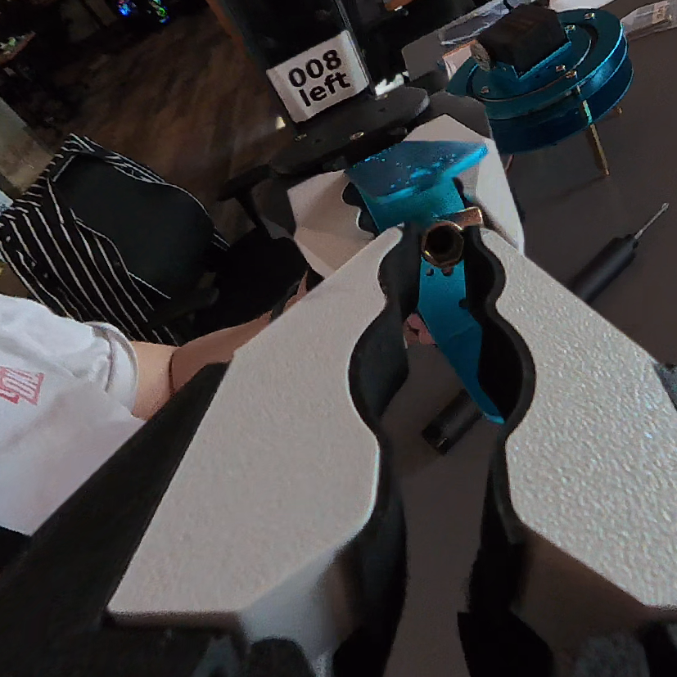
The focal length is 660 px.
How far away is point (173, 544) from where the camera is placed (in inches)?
3.00

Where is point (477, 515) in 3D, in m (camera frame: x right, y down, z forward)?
(0.067, 0.080, 0.303)

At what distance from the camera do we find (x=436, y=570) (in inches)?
11.72

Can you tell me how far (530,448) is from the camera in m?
0.080

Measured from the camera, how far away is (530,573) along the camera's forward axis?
70 millimetres

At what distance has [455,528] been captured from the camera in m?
0.306

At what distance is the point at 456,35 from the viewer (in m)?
1.845

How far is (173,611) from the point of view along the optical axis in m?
0.070

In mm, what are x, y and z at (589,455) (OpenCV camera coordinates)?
(31, 14, 77)

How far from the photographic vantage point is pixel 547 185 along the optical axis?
0.430 meters

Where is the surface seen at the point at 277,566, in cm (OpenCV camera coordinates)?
(-0.5, 2.3, 7.2)

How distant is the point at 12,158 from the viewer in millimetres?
3759
